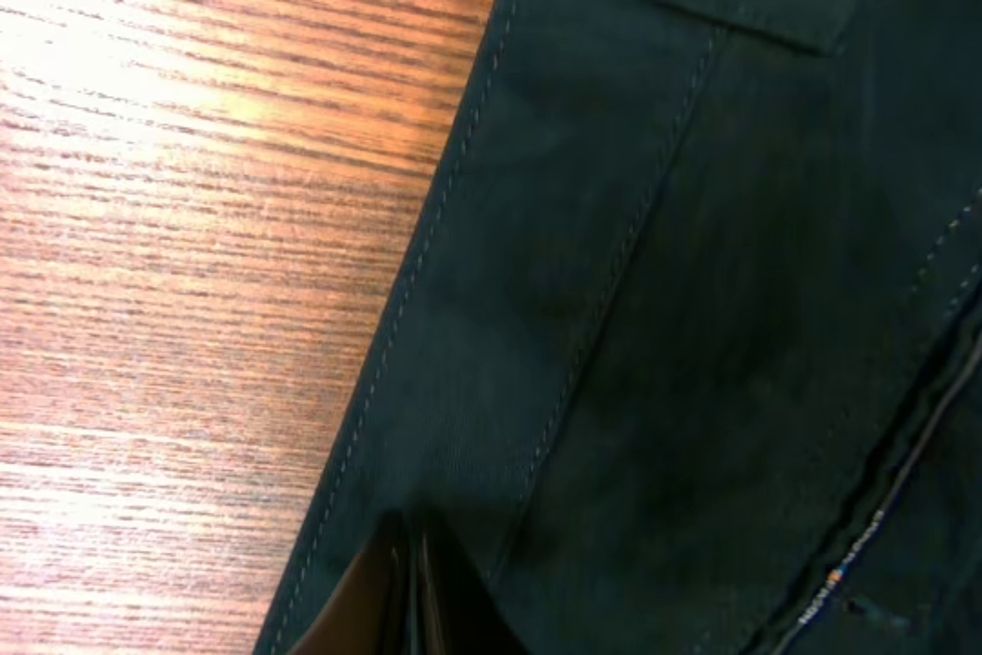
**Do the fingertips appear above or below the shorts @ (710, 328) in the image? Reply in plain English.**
In the image, the fingertips are below the shorts @ (710, 328).

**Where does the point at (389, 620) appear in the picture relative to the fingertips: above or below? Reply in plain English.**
The point at (389, 620) appears below the fingertips in the picture.

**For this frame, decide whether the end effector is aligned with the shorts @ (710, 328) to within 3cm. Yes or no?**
No

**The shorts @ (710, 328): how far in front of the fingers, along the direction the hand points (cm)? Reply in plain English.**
In the pointing direction, the distance still to close between the jaws and the shorts @ (710, 328) is 2.9cm.

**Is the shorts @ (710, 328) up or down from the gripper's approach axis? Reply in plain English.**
To aim directly at the shorts @ (710, 328), the end effector must shift, in its own frame, up.

